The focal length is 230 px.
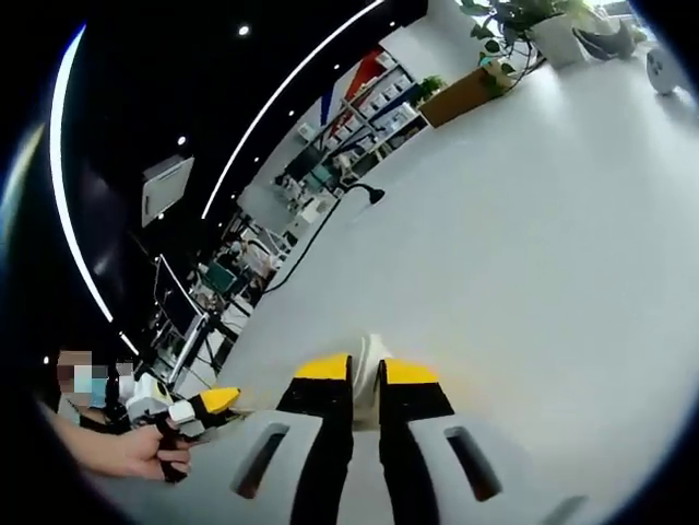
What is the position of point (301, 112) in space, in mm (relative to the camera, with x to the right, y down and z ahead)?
(-1683, -4061, 5495)

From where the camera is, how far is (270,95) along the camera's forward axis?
11.355 feet

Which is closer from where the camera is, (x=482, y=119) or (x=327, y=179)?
(x=482, y=119)

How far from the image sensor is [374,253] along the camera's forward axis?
30.0 centimetres

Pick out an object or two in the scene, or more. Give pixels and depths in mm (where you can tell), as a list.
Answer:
- case (372,348)
- tabletop (546,219): 119 mm

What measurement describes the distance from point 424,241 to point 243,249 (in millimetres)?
2692

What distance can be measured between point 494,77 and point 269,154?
6.95m

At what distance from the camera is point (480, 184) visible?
21.8cm

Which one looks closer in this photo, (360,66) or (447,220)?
(447,220)

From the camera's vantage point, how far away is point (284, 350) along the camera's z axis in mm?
288

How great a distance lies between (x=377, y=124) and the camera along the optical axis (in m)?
5.06

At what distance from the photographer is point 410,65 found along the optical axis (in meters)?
3.81

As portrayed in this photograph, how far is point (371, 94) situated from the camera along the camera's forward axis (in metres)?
4.71

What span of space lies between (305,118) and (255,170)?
212.0 centimetres

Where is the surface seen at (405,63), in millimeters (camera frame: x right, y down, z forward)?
(1003, -4339, 3835)

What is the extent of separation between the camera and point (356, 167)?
574.7cm

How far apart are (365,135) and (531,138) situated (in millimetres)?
5894

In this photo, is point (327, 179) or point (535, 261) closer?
point (535, 261)
